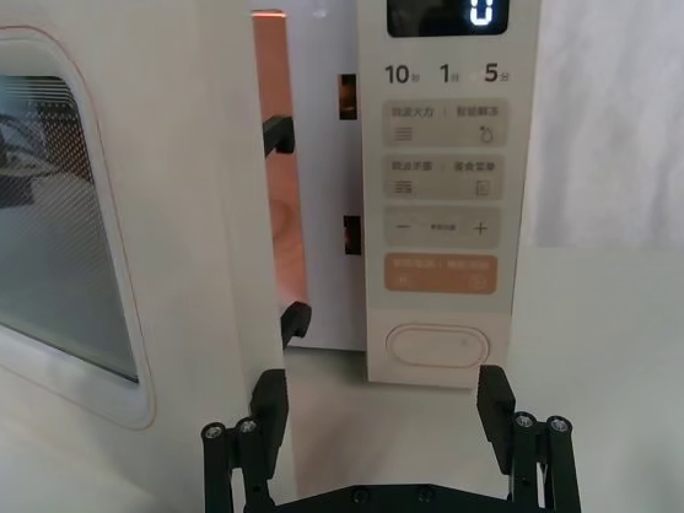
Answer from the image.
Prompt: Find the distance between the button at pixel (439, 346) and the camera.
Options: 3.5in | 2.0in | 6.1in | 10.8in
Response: 10.8in

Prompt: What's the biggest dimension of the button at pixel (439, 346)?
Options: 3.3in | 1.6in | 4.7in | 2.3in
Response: 2.3in

